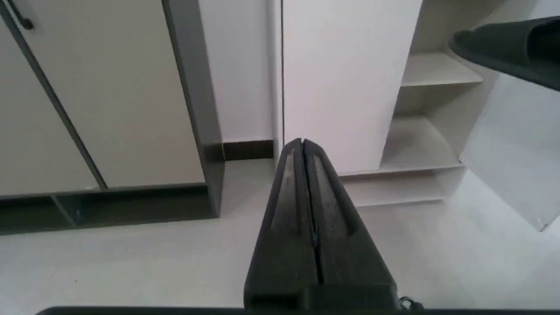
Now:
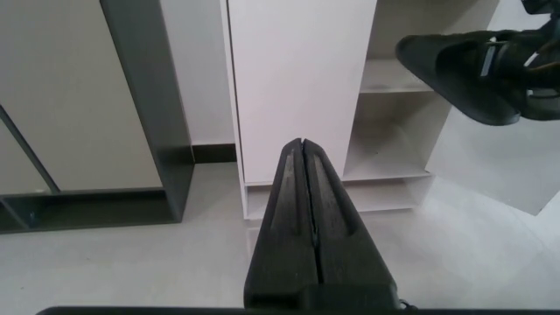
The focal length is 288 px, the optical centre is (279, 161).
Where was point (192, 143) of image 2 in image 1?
[223, 140]
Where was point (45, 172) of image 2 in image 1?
[95, 170]
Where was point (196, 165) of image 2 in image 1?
[227, 162]
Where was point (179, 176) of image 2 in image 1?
[216, 172]
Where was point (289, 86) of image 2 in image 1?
[333, 81]
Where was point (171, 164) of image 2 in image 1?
[210, 160]
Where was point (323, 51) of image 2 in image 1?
[368, 46]
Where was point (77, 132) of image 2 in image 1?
[129, 130]
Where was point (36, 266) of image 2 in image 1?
[86, 261]
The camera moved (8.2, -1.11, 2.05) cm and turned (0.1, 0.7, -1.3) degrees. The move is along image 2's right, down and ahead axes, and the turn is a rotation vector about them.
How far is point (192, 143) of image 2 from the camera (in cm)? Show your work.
Same point in image 1: (223, 140)
Lens distortion: small
Corrected for the turn = (223, 140) rotated by (-0.1, -0.7, 1.3) degrees = (220, 139)
Parallax in x = 220 - 192 = 28 px
Pixels from centre = 220 - 279 = -59 px
Depth = (focal length * move right - pixels from centre * move ahead) / parallax = (288 * 8.2 - (-59) * 2.05) / 28 = (2361.6 - (-120.95)) / 28 = 2482.55 / 28 = 88.7 cm
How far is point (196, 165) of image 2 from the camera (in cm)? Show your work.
Same point in image 1: (227, 162)
Lens distortion: small
Corrected for the turn = (227, 162) rotated by (-0.1, -0.7, 1.3) degrees = (223, 161)
Parallax in x = 223 - 196 = 27 px
Pixels from centre = 223 - 279 = -56 px
Depth = (focal length * move right - pixels from centre * move ahead) / parallax = (288 * 8.2 - (-56) * 2.05) / 27 = (2361.6 - (-114.8)) / 27 = 2476.4 / 27 = 91.7 cm
